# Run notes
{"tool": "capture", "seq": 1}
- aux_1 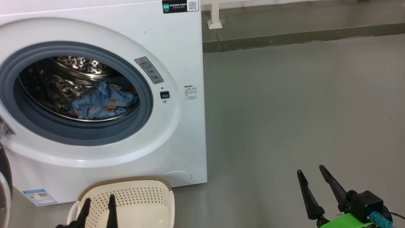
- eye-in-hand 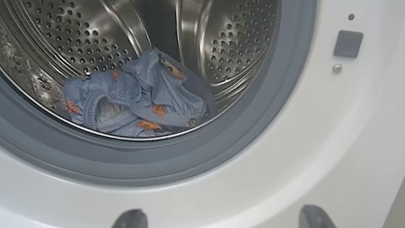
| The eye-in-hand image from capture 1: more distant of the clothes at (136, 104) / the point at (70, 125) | The clothes at (136, 104). |
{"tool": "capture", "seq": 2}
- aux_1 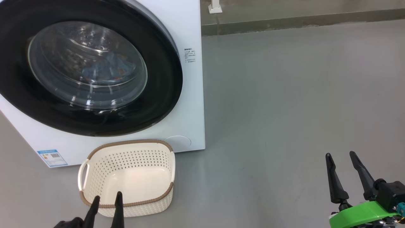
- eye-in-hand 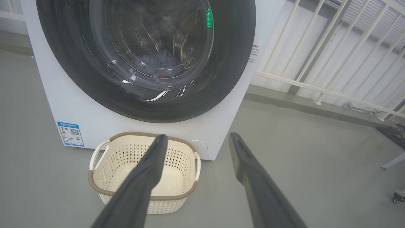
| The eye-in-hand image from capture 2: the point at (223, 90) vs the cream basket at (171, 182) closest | The point at (223, 90). |
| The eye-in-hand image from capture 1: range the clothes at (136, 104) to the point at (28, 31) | 26.2 cm. |
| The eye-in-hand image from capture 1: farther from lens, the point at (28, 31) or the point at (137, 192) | The point at (28, 31). |
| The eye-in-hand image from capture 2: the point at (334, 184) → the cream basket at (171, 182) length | 80.8 cm. |
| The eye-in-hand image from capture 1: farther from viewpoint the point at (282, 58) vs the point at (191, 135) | The point at (191, 135). |
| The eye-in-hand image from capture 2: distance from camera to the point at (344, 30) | 126.6 cm. |
